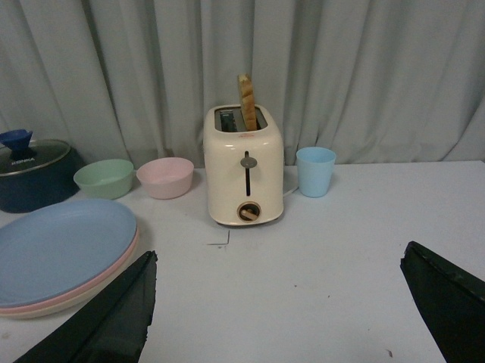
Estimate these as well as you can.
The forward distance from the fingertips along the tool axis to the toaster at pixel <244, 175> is 0.336 m.
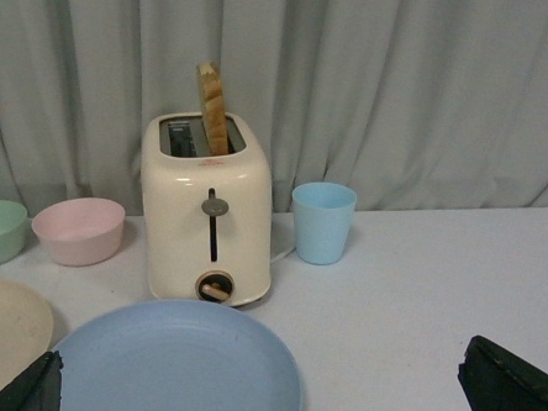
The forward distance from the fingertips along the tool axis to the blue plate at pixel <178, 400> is 0.220 m.
